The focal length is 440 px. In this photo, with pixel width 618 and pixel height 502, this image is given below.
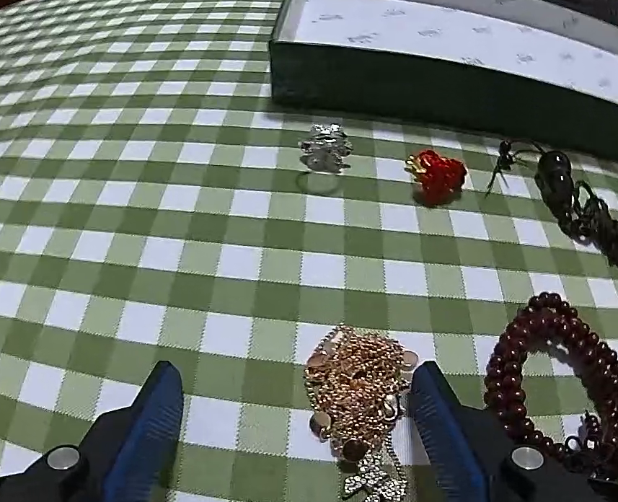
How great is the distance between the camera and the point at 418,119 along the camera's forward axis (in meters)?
0.211

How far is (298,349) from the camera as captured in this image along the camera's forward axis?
0.131 m

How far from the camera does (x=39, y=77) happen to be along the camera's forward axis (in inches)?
9.45

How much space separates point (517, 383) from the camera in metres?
0.117

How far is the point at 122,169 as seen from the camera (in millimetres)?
180

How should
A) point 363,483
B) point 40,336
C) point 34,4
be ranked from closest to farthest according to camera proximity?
point 363,483, point 40,336, point 34,4

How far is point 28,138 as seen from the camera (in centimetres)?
19.5

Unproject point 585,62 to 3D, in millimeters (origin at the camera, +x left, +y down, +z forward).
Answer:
(-235, -161, 299)

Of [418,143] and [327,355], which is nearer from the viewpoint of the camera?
[327,355]

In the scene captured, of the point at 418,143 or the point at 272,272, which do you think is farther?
the point at 418,143

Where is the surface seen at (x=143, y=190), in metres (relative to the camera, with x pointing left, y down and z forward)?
(0.067, -0.025, 0.172)

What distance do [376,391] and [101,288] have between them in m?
0.096

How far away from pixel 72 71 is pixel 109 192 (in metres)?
0.137

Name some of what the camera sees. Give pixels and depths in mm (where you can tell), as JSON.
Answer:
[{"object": "black bead cord", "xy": [587, 213]}, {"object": "dark green box", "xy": [443, 97], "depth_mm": 198}, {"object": "dark red bead bracelet", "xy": [504, 376]}, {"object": "gold chain necklace", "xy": [360, 379]}, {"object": "silver ring", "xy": [327, 148]}, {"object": "red ornament", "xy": [439, 173], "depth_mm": 167}]

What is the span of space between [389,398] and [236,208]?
90 mm

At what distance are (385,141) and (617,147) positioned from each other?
139 millimetres

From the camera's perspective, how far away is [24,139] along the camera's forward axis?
0.194m

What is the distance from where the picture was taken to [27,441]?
0.339 ft
